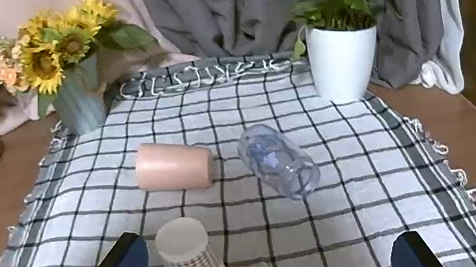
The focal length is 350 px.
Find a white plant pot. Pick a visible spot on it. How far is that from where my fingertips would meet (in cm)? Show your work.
Where the fingertips would meet: pixel (272, 237), depth ~ 12.9 cm
White plant pot: pixel (341, 58), depth ~ 62.0 cm
Ahead = object depth - fingertip depth = 62.0 - 12.9 = 49.1 cm
Right of the fingertips ~ 13.1 cm
Down from the fingertips ~ -19.0 cm
Total distance = sqrt(ahead**2 + right**2 + down**2) = sqrt(49.1**2 + 13.1**2 + (-19.0)**2) = 54.3 cm
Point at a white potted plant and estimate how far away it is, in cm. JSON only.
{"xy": [337, 25], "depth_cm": 62.8}
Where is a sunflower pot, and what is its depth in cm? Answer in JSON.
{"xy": [80, 104], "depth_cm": 63.8}
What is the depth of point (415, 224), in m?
0.415
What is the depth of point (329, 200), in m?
0.469
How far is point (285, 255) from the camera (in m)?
0.402
